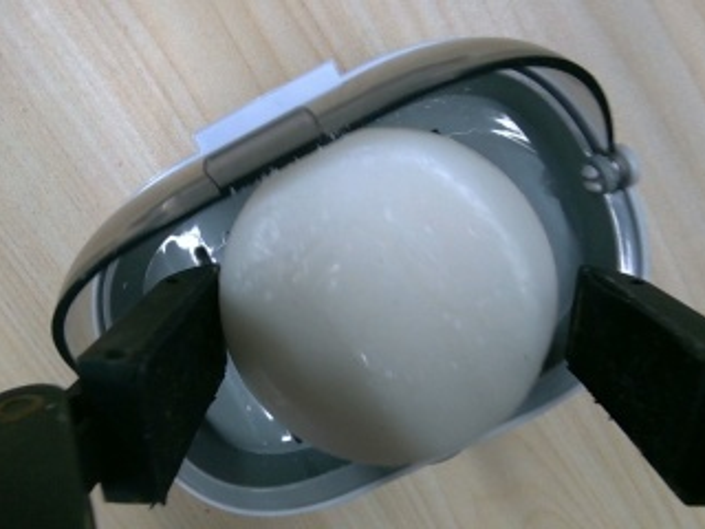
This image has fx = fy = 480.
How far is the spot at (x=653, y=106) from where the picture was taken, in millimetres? 147 mm
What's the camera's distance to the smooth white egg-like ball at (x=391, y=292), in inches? 3.0 in
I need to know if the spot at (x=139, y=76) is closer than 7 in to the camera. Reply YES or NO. YES
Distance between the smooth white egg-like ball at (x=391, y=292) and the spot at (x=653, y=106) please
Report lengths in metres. 0.125 m
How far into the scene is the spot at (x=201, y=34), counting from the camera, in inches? 5.6 in
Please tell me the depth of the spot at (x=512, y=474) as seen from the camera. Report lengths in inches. 6.8 in
